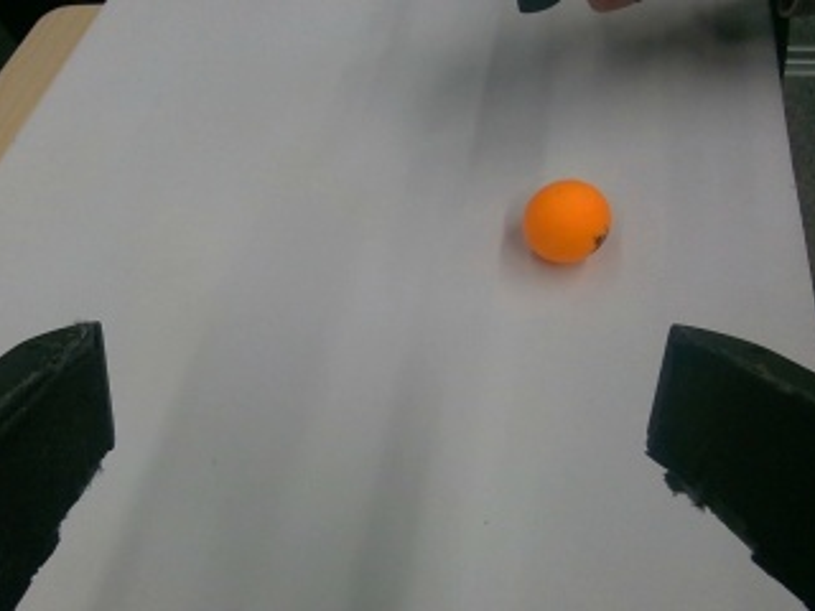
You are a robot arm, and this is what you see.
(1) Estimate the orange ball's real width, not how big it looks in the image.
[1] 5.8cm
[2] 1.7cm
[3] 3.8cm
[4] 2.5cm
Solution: [3]
